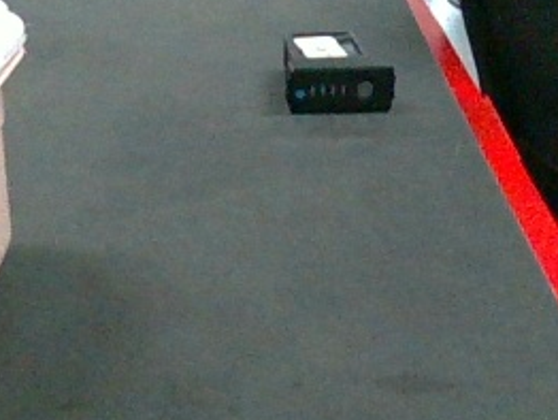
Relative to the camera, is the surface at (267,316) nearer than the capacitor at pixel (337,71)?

Yes

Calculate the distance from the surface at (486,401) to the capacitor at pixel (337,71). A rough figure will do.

Approximately 43 centimeters

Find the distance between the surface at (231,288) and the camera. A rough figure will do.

Approximately 53 centimeters

